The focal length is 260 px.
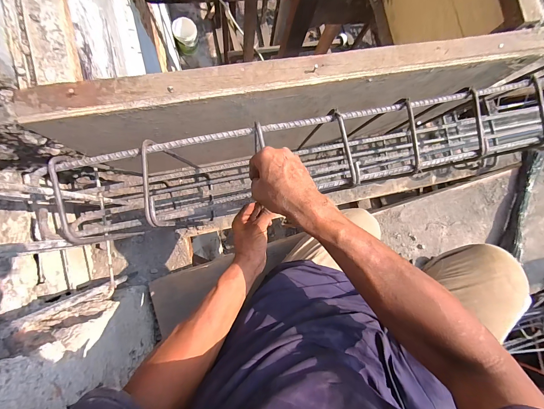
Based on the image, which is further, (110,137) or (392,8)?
(392,8)

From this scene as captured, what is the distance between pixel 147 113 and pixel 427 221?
77.8 centimetres

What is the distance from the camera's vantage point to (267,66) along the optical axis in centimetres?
41.6

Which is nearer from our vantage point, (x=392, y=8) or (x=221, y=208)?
(x=221, y=208)

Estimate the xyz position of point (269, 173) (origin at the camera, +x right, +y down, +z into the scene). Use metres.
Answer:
(-0.003, -0.041, 0.339)

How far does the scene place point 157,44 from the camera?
7.040 ft

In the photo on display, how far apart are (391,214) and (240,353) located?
0.592m

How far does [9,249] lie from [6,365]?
0.437ft

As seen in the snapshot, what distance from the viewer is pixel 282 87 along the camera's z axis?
0.420m

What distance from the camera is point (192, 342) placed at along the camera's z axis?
0.352m

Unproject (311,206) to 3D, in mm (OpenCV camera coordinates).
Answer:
(48, 3, 311)

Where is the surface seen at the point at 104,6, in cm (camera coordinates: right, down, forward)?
(-52.5, -61.8, 82.0)

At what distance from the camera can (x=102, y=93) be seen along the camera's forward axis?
378 mm

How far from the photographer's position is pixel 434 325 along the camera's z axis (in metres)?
0.257

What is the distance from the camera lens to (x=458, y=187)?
0.784 m

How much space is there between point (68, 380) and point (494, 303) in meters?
0.646

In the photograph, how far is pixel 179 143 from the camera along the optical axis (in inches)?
17.54

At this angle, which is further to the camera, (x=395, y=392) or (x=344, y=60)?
(x=344, y=60)

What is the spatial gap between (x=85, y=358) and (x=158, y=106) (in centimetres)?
40.9

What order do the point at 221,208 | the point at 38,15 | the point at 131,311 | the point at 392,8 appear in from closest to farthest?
the point at 38,15
the point at 131,311
the point at 221,208
the point at 392,8

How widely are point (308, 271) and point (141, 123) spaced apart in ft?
1.279

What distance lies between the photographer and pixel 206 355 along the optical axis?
354mm

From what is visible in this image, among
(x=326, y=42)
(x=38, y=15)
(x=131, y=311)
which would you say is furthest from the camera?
(x=326, y=42)
